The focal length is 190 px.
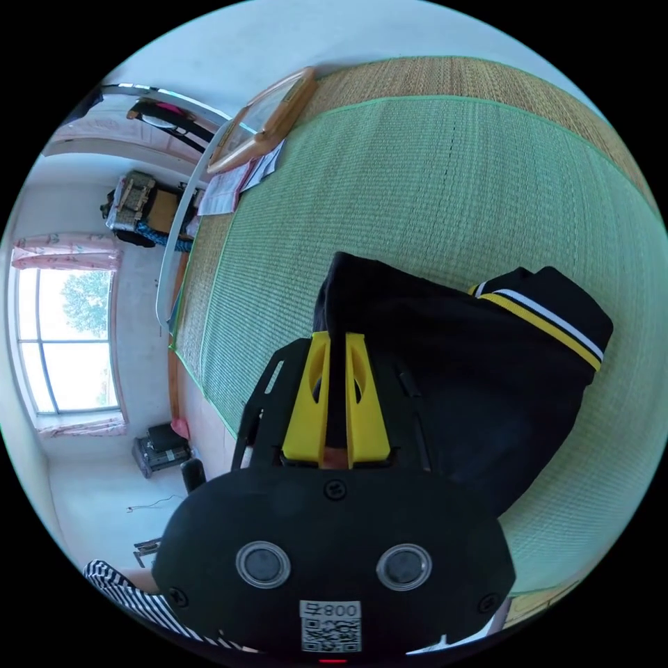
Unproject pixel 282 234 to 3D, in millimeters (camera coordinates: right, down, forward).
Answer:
(-109, -206, 348)

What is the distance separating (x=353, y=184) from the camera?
26.5 cm

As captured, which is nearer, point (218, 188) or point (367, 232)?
point (367, 232)

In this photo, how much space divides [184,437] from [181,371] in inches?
54.19

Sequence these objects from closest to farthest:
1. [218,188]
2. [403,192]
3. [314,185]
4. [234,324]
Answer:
1. [403,192]
2. [314,185]
3. [234,324]
4. [218,188]

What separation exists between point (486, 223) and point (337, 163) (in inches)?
10.97

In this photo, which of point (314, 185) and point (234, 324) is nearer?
point (314, 185)

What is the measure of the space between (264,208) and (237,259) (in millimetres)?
144

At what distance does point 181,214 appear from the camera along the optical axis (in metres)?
0.571

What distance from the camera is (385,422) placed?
6.9 centimetres

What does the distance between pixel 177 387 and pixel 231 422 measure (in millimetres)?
3691

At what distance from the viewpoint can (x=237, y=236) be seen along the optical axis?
44.4 centimetres

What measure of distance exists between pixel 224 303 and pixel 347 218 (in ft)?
1.254

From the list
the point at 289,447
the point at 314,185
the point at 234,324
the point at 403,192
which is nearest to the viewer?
the point at 289,447

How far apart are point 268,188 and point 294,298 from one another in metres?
0.324

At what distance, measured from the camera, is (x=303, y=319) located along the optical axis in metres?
0.314

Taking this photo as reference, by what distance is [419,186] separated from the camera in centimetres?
21.1

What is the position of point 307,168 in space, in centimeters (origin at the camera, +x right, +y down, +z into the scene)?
(-6.1, -35.4, 31.5)

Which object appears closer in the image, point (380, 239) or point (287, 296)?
point (380, 239)

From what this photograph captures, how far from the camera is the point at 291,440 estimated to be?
0.063 m

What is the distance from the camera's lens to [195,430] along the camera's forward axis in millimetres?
2515

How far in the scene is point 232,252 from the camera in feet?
1.488

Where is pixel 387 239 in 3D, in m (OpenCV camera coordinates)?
(0.068, -0.134, 0.242)
